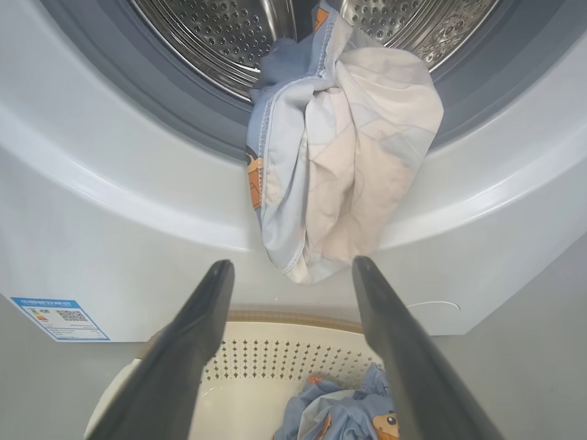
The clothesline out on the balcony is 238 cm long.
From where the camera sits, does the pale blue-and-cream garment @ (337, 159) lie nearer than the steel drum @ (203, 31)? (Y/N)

Y

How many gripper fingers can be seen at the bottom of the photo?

There are two gripper fingers.

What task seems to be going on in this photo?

Laundry is being moved between a washing machine and a basket.

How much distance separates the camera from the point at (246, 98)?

22.6 centimeters

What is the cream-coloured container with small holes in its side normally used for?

Holding laundry

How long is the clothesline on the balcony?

238 cm

